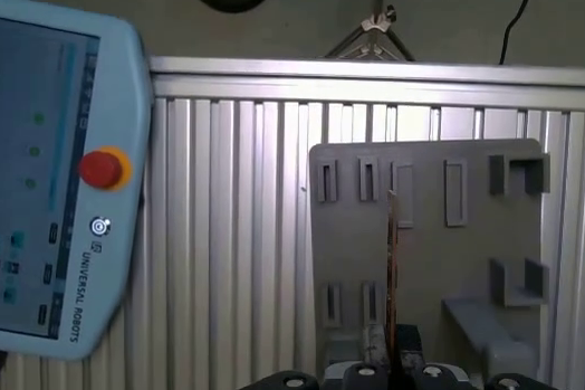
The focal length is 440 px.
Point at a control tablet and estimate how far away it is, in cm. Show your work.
Location: (50, 167)
Opposite edges: (74, 9), (74, 359)
Span in pixels = 359 - 9 = 350 px
True span: about 29.3 cm
Distance from the camera = focal length * true span / span in pixels = 440 * 29.3 / 350 = 36.8 cm
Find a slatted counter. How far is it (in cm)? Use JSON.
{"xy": [241, 209], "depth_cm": 40.0}
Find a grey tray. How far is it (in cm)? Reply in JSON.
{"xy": [430, 267], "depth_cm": 39.8}
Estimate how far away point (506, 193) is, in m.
0.358
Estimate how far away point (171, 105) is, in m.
0.398
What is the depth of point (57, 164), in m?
0.367
